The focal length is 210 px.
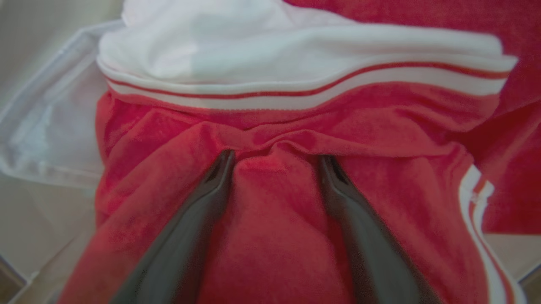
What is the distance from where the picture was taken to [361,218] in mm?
69

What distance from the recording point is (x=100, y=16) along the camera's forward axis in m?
0.166

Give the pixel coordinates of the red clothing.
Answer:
(296, 122)

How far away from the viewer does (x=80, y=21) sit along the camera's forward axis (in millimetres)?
165
